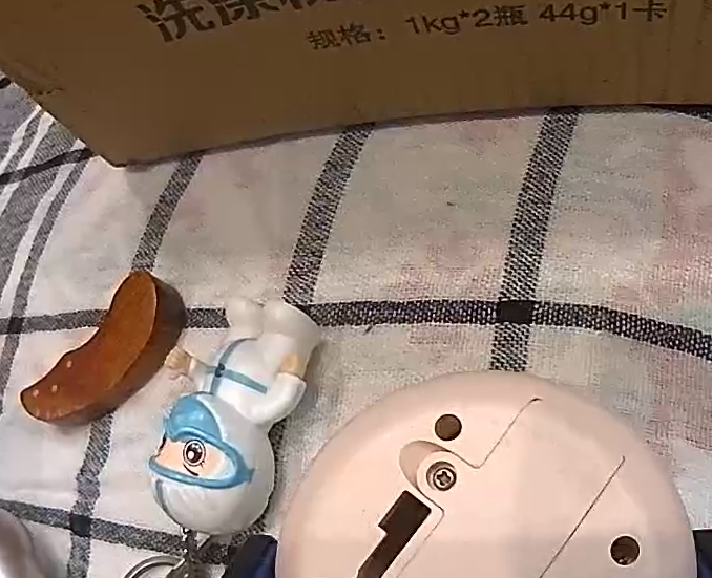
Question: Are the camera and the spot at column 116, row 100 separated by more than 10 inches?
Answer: no

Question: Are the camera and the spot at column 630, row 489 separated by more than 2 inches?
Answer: yes

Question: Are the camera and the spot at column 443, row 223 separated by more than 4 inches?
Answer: yes

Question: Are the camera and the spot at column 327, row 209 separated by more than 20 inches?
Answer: no

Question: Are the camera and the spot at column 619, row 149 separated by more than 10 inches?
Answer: no

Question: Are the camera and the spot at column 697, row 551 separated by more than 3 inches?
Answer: yes

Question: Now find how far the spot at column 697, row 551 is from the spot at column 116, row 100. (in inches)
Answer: 6.5 inches

